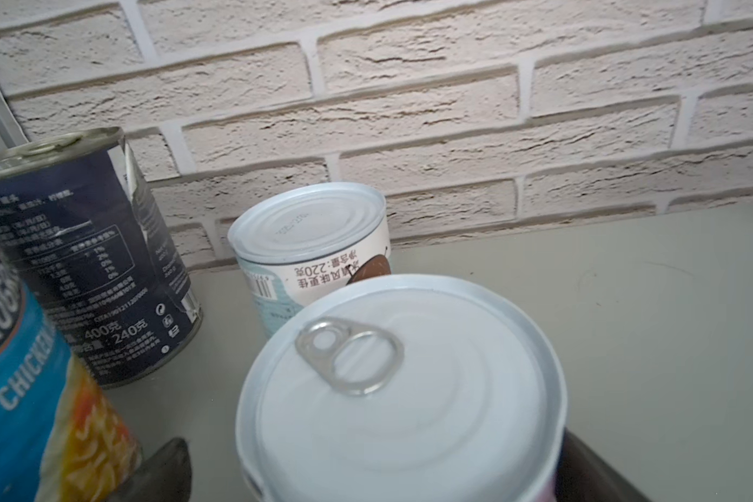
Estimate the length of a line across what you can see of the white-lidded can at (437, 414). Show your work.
True size ≈ 7.4 cm
Opposite edges: (236, 414), (566, 414)
Size in the image = 566 - 236 = 330 px
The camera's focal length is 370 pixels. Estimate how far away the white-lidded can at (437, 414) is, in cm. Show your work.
Depth = focal length × true size / size in the image = 370 × 7.4 / 330 = 8.3 cm
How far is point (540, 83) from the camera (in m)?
0.31
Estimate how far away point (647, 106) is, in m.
0.32
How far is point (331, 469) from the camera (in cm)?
7.6
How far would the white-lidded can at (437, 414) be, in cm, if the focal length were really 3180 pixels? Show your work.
Depth = focal length × true size / size in the image = 3180 × 7.4 / 330 = 71.3 cm
